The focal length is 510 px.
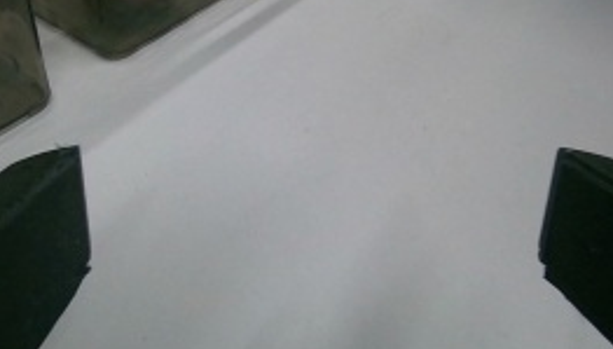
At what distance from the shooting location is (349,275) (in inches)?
6.70

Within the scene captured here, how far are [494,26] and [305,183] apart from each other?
0.557ft

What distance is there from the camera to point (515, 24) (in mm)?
296

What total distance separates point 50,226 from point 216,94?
14.8 cm

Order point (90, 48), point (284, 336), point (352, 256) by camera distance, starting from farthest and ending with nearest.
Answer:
point (90, 48), point (352, 256), point (284, 336)

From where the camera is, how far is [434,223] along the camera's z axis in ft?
0.623

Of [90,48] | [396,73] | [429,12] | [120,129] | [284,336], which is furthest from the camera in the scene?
[429,12]

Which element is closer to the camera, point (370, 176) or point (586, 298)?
point (586, 298)

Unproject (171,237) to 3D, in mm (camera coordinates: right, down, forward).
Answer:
(-45, 21, 168)

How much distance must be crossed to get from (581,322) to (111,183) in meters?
0.164

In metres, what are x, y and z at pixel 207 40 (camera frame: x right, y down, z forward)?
(-0.049, -0.066, 0.244)

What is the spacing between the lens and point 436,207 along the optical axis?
7.68 inches

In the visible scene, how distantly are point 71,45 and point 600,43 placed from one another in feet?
0.935

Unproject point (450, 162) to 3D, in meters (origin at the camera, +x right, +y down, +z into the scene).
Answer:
(0.058, -0.005, 0.213)

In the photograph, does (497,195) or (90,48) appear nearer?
(497,195)

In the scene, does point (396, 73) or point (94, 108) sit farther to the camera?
point (396, 73)

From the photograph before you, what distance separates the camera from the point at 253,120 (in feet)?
0.693

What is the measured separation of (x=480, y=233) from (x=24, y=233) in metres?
0.159

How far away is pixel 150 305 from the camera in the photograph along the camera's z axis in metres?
0.152

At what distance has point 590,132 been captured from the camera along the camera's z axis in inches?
9.43

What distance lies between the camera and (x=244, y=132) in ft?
0.677

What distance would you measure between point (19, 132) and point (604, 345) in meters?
0.216

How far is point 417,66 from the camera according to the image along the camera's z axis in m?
0.253
